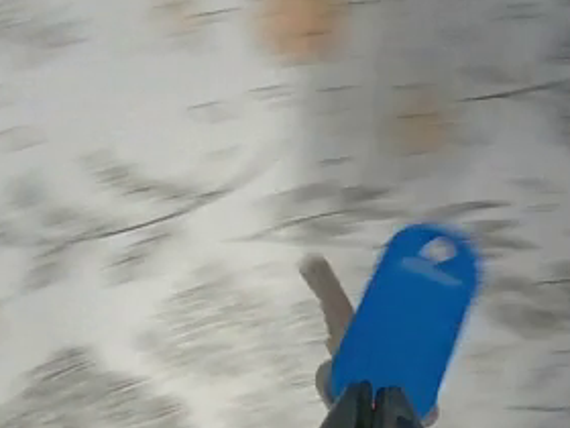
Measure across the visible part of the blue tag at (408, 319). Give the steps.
Actual span ≈ 2.1 cm
Endpoints: (360, 302), (457, 338)
Apparent span = √((457 - 360)² + (338 - 302)²) = 103 px
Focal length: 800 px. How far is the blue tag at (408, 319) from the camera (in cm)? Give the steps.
Depth = focal length × actual span / apparent span = 800 × 2.1 / 103 = 16.3 cm
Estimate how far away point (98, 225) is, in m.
0.217
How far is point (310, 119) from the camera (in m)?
0.199
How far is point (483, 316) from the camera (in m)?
0.218
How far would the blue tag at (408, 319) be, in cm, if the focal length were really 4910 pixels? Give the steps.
Depth = focal length × actual span / apparent span = 4910 × 2.1 / 103 = 100.1 cm
